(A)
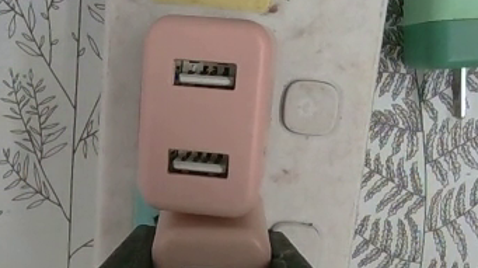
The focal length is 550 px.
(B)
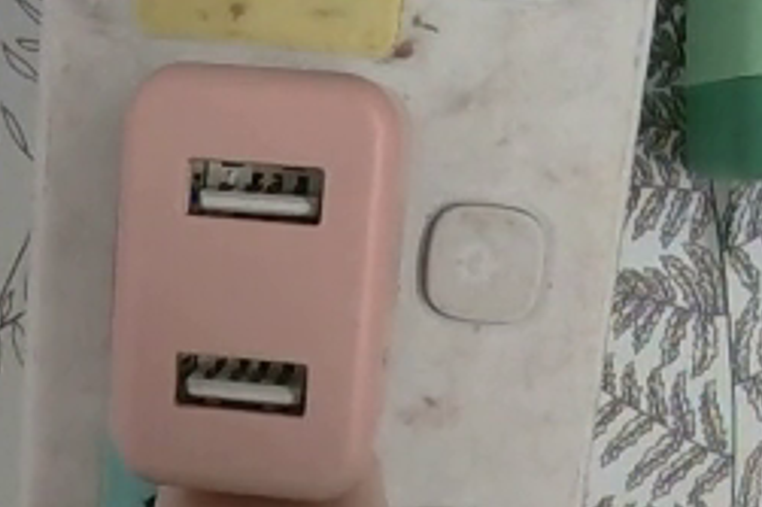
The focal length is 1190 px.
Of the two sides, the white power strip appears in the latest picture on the right.
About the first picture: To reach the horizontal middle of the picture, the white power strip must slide left.
